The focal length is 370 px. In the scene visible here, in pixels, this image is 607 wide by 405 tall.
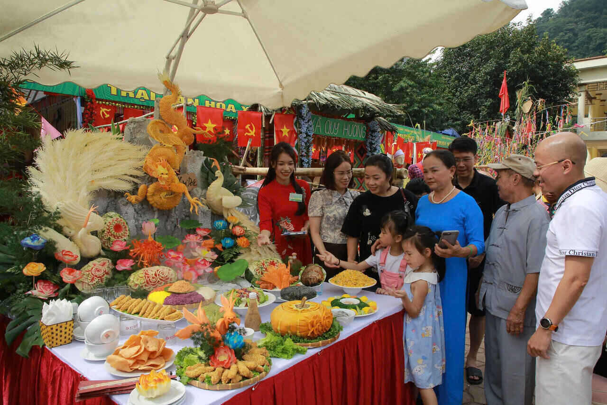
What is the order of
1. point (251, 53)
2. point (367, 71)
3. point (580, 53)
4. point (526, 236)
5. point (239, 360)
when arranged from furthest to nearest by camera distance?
point (580, 53)
point (251, 53)
point (367, 71)
point (526, 236)
point (239, 360)

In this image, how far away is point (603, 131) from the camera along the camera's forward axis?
70.0 ft

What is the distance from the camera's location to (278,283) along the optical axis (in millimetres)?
2424

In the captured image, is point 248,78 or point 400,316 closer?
point 400,316

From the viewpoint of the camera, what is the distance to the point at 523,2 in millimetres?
1856

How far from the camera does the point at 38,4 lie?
2.47 metres

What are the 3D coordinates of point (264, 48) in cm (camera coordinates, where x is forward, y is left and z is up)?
(330, 35, 136)

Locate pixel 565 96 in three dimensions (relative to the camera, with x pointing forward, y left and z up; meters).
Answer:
(19.58, -13.76, 5.58)

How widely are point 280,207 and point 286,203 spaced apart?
65 millimetres

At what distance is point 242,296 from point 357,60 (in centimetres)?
183

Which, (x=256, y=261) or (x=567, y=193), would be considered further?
(x=256, y=261)

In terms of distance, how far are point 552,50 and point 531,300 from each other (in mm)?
22720

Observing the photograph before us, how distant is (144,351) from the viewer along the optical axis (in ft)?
4.90

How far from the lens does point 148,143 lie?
2.77 m

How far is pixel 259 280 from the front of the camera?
2480mm

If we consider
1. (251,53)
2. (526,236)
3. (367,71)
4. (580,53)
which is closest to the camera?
(526,236)

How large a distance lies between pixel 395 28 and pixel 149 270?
2.10m

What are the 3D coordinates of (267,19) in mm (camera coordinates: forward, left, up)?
(2857, 274, 1399)

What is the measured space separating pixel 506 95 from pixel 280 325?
14087mm

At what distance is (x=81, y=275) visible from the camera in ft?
6.64

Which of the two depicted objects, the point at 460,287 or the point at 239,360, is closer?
the point at 239,360

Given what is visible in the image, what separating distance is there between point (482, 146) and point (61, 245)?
12.5m

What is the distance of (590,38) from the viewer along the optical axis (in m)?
31.9
